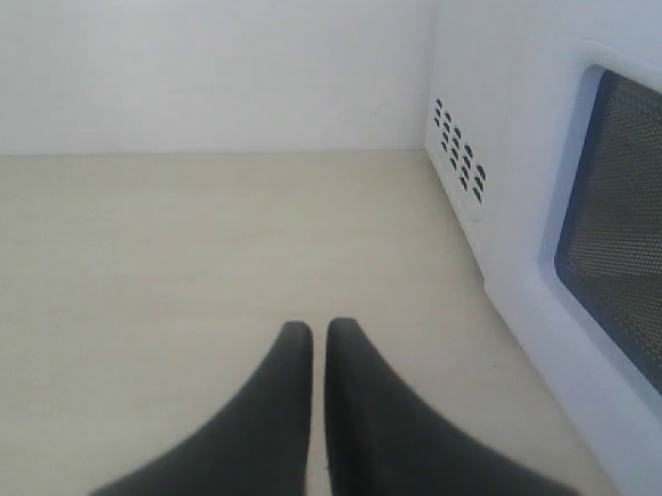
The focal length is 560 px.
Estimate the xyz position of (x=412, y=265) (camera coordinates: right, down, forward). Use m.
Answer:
(0.068, 0.015, 0.470)

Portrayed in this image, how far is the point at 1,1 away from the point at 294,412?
0.620 m

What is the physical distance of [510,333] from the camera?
403 mm

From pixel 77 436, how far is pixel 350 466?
304mm

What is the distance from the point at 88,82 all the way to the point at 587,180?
0.508 meters

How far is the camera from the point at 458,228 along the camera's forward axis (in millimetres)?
521

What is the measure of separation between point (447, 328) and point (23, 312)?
12.29 inches

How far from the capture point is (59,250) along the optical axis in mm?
484

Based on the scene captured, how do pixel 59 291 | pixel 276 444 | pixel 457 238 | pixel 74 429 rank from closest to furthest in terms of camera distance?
pixel 276 444
pixel 74 429
pixel 59 291
pixel 457 238

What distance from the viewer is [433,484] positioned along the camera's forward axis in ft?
0.192

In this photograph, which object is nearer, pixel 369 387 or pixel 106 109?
pixel 369 387

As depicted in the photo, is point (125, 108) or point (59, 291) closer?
point (59, 291)

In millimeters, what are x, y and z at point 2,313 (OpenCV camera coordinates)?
(-242, 48, 415)

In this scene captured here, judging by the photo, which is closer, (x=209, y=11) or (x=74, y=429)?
(x=74, y=429)

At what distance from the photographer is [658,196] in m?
0.259

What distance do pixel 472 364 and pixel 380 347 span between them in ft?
0.202

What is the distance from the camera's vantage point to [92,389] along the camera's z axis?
0.355 m

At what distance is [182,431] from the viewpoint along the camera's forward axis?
1.082 feet

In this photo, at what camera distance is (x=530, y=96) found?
34.4 cm

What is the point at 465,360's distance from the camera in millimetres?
381

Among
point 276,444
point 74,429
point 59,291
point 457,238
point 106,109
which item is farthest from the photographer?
point 106,109

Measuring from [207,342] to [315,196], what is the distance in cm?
22.6

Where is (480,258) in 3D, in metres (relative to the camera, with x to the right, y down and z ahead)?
(0.121, 0.009, 0.457)
